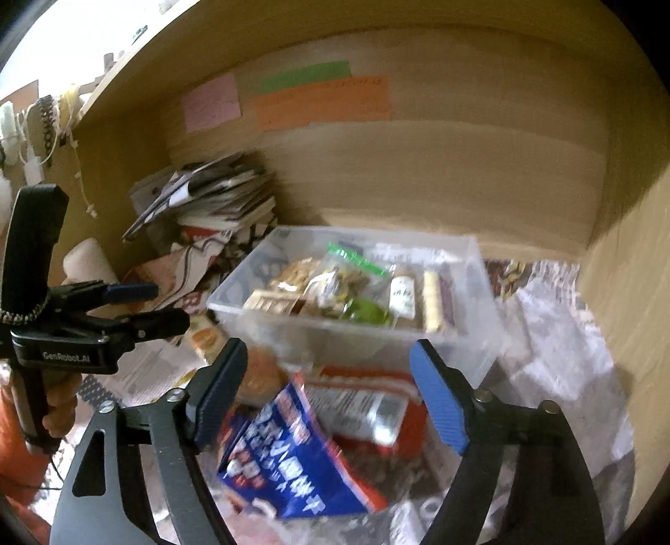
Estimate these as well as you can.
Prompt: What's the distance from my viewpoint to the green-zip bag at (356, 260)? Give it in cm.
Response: 29.2

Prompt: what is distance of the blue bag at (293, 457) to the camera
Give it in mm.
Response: 112

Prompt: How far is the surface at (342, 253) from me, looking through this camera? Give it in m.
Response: 0.305

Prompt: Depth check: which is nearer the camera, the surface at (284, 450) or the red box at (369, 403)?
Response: surface at (284, 450)

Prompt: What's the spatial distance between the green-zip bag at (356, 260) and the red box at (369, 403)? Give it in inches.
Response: 6.8

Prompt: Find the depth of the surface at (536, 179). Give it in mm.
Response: 234

